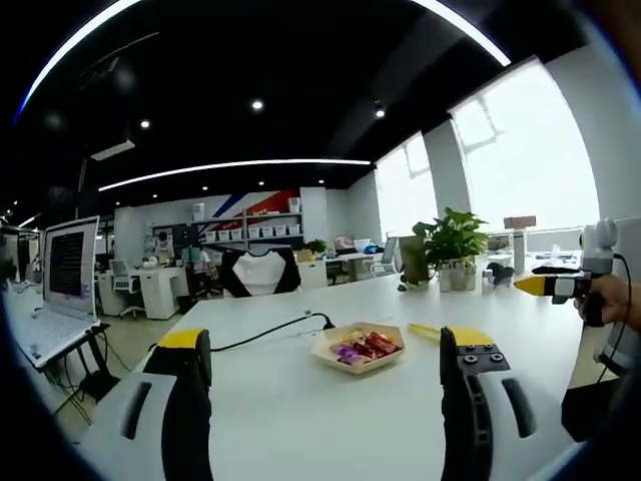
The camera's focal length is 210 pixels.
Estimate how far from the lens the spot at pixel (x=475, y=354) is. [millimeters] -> About 70 millimeters.
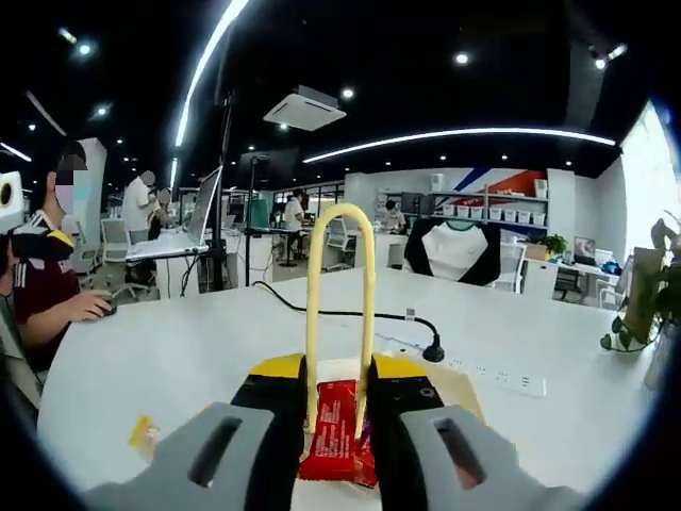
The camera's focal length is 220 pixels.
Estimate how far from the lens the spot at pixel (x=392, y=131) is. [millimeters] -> About 3794 millimeters.
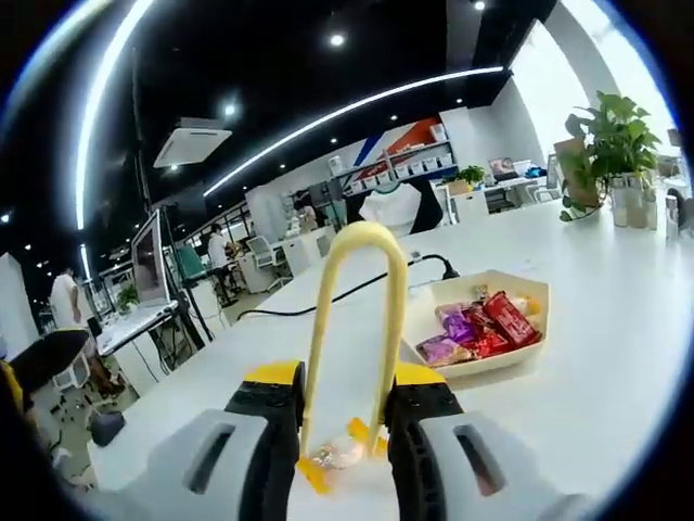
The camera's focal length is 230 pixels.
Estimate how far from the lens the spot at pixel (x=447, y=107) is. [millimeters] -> About 3863 millimeters.
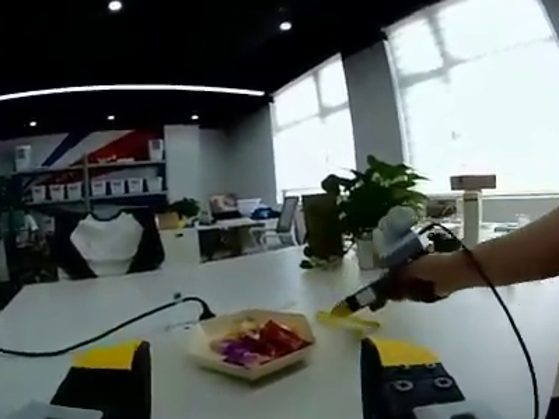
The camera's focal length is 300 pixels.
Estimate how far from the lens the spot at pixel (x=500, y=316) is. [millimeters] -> About 417 millimeters.
